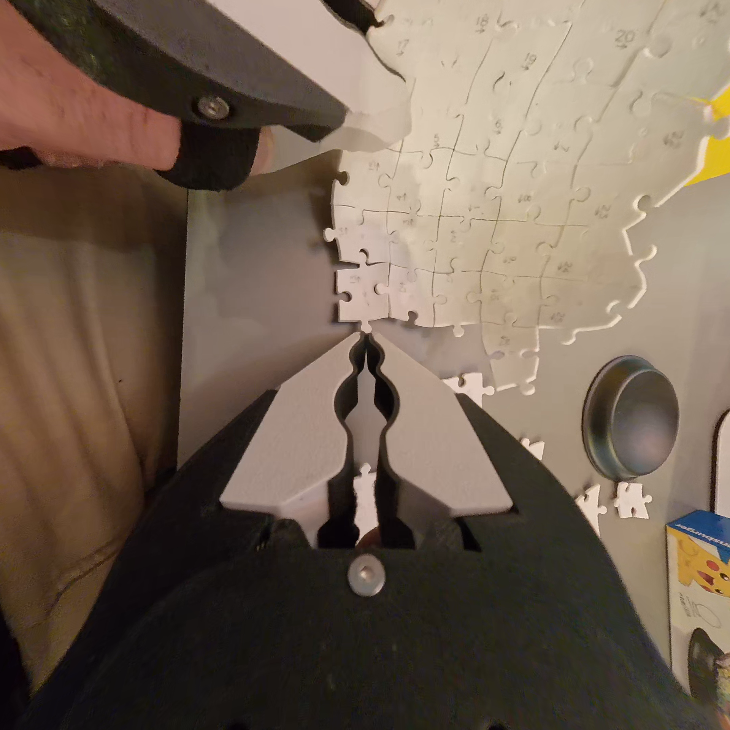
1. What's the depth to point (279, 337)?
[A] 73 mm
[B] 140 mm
[B]
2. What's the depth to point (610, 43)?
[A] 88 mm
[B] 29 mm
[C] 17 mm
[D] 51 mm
[A]
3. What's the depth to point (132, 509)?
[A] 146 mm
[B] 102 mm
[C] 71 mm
[A]
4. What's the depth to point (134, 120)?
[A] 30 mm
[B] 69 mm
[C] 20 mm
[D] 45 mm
[B]
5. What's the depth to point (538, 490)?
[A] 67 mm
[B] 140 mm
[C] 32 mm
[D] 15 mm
[A]
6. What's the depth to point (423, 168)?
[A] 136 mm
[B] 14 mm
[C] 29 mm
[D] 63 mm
[A]
